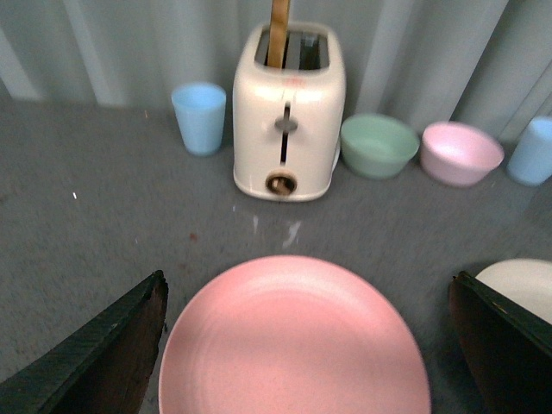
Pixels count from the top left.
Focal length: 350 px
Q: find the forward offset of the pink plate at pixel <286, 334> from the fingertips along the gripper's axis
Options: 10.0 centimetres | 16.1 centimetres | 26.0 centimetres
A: 16.1 centimetres
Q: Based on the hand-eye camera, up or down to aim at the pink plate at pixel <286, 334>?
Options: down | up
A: down
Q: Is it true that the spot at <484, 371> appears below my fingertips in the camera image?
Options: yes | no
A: yes
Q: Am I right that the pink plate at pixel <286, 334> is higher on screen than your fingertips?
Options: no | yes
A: no
